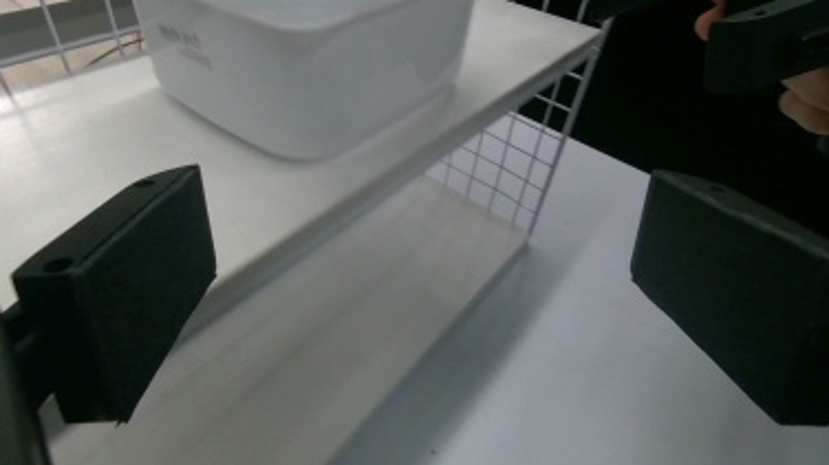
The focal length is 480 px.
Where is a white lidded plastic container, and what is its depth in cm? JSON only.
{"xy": [303, 29], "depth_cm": 14.2}
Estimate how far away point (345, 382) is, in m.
0.311
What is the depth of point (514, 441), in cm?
30.6
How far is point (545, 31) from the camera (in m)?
0.296
